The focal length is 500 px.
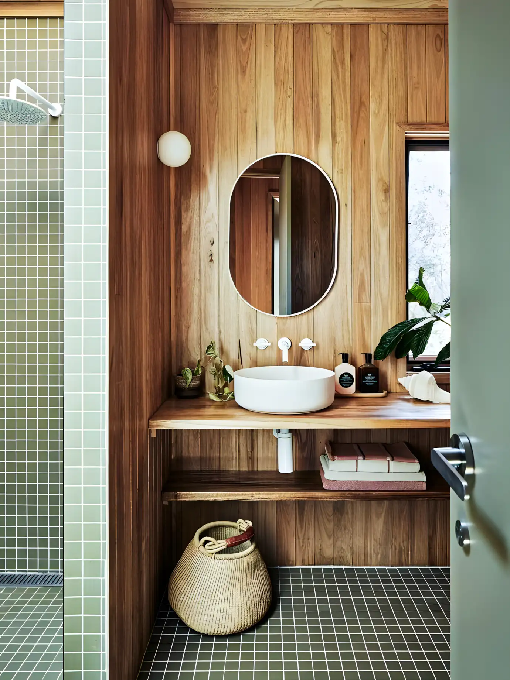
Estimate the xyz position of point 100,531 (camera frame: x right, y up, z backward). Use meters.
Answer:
(-0.42, -0.52, -1.36)

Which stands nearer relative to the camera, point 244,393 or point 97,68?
point 97,68

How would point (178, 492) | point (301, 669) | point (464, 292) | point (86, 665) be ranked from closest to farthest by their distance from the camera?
point (464, 292) → point (86, 665) → point (301, 669) → point (178, 492)

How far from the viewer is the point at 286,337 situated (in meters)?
2.35

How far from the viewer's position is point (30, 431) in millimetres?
2064

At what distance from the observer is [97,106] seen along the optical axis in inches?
53.5

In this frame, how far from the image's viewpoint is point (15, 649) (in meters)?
1.59

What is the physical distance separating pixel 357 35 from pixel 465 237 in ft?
6.23

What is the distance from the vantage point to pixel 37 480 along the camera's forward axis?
6.79 ft

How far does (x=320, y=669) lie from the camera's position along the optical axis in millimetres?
1677

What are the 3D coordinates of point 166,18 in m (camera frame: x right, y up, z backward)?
(-0.40, 1.44, -2.23)

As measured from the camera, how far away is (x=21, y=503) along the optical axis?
6.77ft

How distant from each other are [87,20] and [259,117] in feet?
3.55

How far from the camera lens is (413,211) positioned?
7.84 ft

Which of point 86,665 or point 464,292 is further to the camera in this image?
point 86,665

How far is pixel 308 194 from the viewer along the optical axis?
233 cm

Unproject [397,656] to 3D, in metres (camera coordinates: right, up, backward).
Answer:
(0.50, -1.11, -1.74)

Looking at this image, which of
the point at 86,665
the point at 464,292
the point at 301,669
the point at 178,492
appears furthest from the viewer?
the point at 178,492

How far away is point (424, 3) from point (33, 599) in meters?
2.98

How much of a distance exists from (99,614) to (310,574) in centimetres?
121

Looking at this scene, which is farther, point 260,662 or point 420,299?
point 420,299

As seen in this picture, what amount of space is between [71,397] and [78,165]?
64 cm

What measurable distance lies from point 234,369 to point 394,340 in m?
0.74
